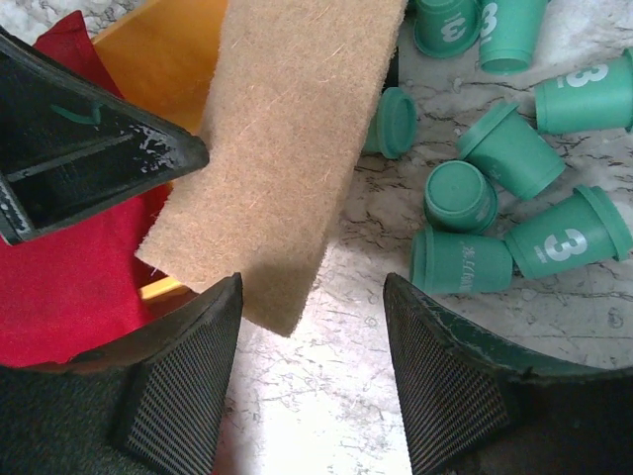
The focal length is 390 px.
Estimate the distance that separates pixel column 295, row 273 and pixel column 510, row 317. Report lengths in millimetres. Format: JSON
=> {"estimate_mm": 114}
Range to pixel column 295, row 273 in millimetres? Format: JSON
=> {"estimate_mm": 151}
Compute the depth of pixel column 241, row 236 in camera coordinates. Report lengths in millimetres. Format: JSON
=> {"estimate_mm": 163}
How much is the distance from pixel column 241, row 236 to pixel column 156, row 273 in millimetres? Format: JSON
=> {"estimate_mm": 71}
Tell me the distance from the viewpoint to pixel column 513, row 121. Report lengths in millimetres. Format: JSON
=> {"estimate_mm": 174}
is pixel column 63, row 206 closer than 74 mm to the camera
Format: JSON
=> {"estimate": false}
